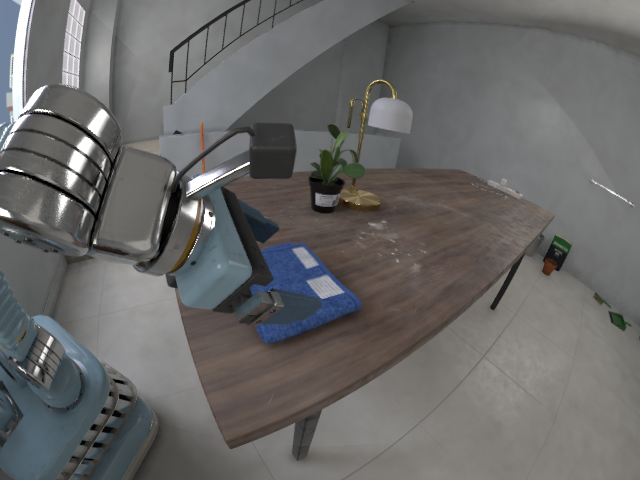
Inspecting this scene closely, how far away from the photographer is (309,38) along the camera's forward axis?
6.394ft

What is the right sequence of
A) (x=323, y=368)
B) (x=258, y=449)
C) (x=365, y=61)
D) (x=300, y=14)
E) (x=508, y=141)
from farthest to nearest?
(x=365, y=61)
(x=508, y=141)
(x=300, y=14)
(x=258, y=449)
(x=323, y=368)

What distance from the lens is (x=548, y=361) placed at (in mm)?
1073

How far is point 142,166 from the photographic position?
0.118 meters

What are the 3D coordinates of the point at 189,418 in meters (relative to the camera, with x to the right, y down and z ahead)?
(-0.504, 0.690, 0.761)

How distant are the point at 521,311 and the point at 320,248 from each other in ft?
6.070

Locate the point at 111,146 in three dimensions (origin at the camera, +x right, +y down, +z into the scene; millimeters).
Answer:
(-106, -47, 97)

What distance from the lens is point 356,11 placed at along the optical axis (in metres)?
1.988

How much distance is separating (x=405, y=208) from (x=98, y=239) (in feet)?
2.646

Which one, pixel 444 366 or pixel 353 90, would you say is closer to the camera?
pixel 444 366

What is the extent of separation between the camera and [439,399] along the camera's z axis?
946mm

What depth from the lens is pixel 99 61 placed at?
5.207ft

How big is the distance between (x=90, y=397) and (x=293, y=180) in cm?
92.6

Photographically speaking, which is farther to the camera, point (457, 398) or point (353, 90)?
point (353, 90)

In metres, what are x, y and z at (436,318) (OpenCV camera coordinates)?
(0.188, 0.127, 0.382)

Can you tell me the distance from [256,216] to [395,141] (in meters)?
3.159

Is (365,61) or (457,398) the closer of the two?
(457,398)

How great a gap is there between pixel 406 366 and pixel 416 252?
0.825 m

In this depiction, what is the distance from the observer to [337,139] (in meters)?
0.632

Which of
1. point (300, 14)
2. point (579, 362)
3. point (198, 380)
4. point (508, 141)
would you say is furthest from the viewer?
point (508, 141)

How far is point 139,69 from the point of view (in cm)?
203.5

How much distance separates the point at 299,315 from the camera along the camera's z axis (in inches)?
8.74

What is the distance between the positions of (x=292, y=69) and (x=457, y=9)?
2.363 metres
